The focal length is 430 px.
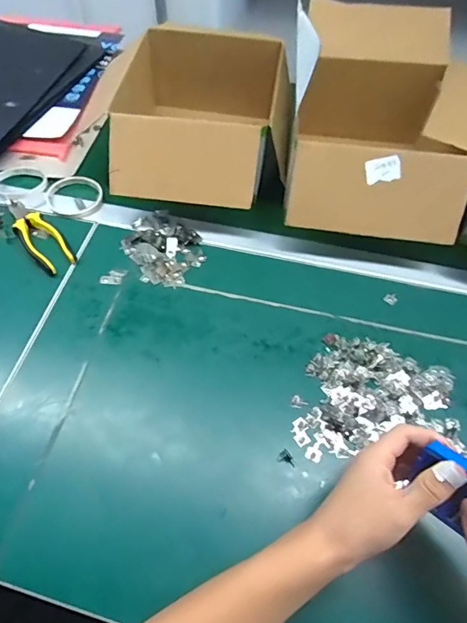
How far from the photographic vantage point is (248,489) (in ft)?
1.474

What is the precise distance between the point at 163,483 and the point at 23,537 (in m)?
0.144

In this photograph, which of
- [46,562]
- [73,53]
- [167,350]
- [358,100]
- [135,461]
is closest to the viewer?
[46,562]

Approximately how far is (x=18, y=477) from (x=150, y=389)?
0.541ft

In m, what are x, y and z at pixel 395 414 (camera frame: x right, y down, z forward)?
(0.176, 0.114, 0.491)

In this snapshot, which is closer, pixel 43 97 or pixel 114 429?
pixel 114 429

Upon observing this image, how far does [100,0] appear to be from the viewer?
1108mm

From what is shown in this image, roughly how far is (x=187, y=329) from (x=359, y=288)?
23.3cm

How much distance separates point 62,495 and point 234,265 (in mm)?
352

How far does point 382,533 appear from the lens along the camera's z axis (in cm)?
32.9

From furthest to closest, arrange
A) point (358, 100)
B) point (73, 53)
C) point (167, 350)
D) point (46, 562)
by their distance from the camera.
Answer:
point (73, 53) > point (358, 100) > point (167, 350) > point (46, 562)

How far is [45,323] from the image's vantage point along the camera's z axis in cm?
53.6

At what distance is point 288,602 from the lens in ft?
1.074

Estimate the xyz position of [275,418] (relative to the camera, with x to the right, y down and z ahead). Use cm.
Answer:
(4.5, 11.9, 48.3)

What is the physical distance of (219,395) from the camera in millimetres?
490

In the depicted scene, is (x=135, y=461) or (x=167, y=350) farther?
(x=167, y=350)

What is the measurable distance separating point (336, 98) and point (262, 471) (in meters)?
0.589

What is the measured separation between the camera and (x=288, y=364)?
51.8cm

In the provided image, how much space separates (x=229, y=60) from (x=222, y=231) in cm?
29.8

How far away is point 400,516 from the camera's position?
1.078 feet

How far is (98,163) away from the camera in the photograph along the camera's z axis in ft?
2.272

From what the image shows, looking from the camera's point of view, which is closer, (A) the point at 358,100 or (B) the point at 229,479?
(B) the point at 229,479

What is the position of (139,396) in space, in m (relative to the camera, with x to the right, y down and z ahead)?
(-0.111, 0.099, 0.497)
